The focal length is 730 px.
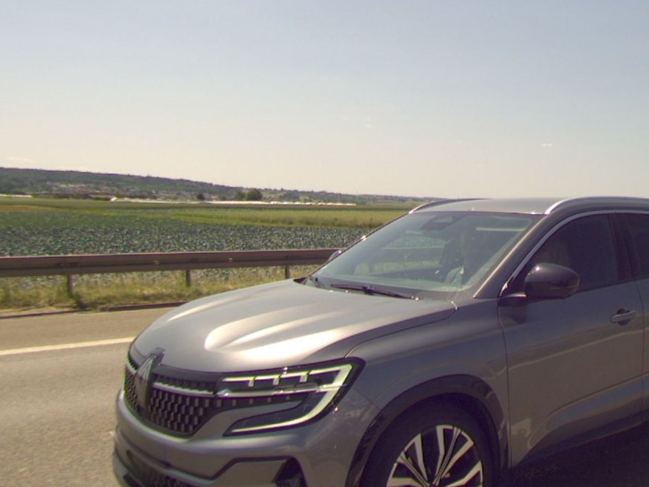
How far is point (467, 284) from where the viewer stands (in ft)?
13.0

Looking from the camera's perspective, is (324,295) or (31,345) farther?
(31,345)

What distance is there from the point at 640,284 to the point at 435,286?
1.17 meters

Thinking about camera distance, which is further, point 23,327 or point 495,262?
point 23,327

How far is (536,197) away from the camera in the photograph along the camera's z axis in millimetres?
4889

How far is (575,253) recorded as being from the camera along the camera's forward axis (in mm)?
3672

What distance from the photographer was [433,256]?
4.92m

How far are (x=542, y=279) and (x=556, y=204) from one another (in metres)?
0.87

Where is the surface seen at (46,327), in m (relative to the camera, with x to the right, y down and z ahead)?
(-3.59, 1.06, 10.36)

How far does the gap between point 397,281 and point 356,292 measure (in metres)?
0.27

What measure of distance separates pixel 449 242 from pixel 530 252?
0.57 m

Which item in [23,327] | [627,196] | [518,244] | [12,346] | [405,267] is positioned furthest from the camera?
[23,327]

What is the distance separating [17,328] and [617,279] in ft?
27.6

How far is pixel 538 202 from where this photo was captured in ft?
15.4

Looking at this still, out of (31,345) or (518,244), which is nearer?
(518,244)

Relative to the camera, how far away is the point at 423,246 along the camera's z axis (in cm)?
492

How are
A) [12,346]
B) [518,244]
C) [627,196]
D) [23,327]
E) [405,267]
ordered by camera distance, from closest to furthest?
[627,196] → [405,267] → [518,244] → [12,346] → [23,327]

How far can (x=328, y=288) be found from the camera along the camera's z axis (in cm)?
435

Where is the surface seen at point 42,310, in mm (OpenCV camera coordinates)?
(-4235, 969, 12012)

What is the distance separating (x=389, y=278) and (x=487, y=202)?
3.12 feet

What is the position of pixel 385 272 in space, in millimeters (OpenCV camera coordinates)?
(420, 185, 4843)

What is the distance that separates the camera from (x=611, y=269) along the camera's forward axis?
14.3 ft

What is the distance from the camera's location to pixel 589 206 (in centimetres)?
415
